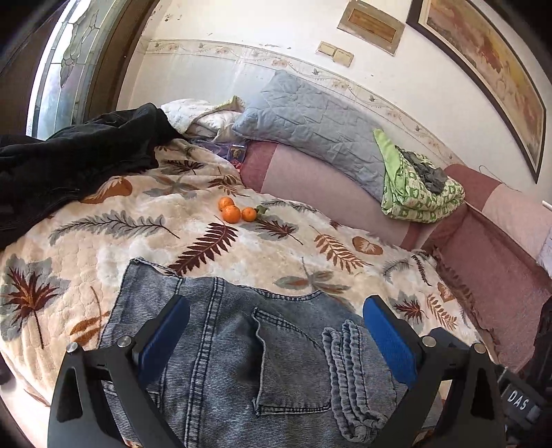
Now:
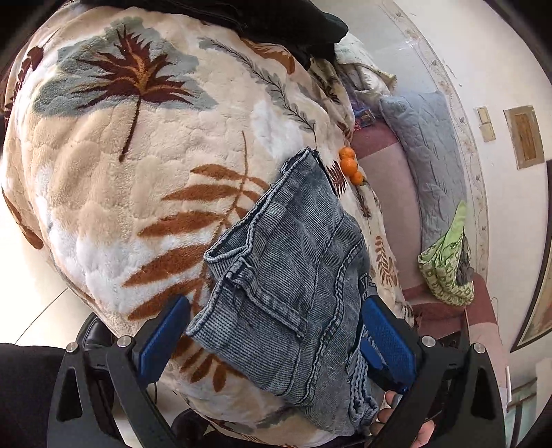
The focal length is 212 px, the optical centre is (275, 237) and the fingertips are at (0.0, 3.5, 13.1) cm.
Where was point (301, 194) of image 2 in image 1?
[130, 303]
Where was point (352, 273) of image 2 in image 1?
[230, 322]
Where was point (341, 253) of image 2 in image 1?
[199, 316]
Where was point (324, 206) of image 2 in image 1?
[150, 297]
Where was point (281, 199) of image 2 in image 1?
[115, 318]
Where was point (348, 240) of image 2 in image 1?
[200, 301]
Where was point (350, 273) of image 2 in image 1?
[226, 324]
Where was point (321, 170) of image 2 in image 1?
[146, 269]
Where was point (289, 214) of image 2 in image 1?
[121, 325]
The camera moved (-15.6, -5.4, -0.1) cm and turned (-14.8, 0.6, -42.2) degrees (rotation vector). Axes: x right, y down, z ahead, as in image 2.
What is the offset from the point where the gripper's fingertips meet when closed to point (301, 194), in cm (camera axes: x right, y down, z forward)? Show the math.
In image 1: (130, 303)
Lens distortion: too large to triangulate
Depth ≈ 16.2 cm
Right of the camera = (x − centre x) × depth ÷ focal length = (301 − 275) × 16.2 ÷ 212 = 2.0 cm
Down from the camera = (y − centre y) × depth ÷ focal length = (194 − 237) × 16.2 ÷ 212 = -3.3 cm
Offset = (right, down, depth) − fingertips = (2.0, -3.3, 16.2) − (0.0, 3.5, 13.1) = (2.0, -6.8, 3.1) cm
Would the fingertips close on that exact spot? no
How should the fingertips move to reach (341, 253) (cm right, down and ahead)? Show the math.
In image 1: (199, 316)
Lens distortion: too large to triangulate
Depth ≈ 19.2 cm
Right of the camera ≈ 6.3 cm
Down from the camera ≈ 1.6 cm
Offset = (right, down, depth) − fingertips = (6.3, 1.6, 19.2) − (0.0, 3.5, 13.1) = (6.3, -1.9, 6.1) cm
Would the fingertips close on that exact spot? no
